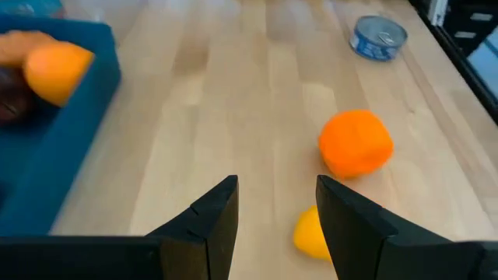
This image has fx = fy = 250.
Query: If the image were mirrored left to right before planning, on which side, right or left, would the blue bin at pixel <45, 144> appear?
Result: right
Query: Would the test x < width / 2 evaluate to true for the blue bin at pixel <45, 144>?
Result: yes
